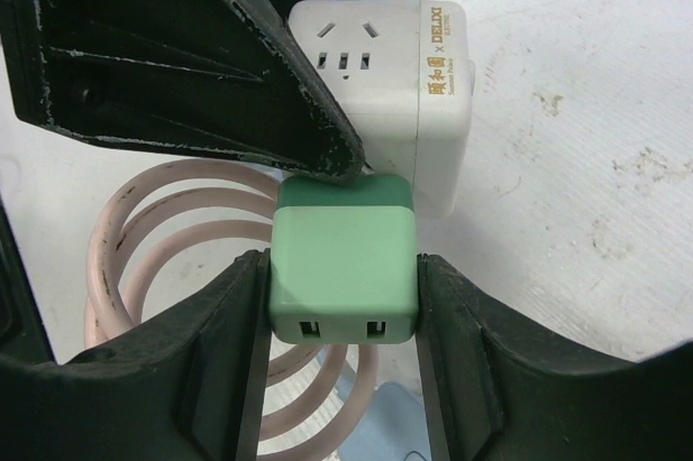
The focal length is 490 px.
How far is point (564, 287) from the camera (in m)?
0.247
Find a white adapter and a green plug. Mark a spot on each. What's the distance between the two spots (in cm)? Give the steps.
White adapter: at (385, 49), depth ≈ 14.2 cm
Green plug: at (342, 302), depth ≈ 12.4 cm
Gap across the image ≈ 7.1 cm
Depth gap = 14.2 - 12.4 = 1.8 cm
Straight-line distance = sqrt(gap across the image^2 + depth gap^2) = sqrt(7.1^2 + 1.8^2) = 7.3 cm
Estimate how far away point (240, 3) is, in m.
0.105
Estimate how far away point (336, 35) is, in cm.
14.6
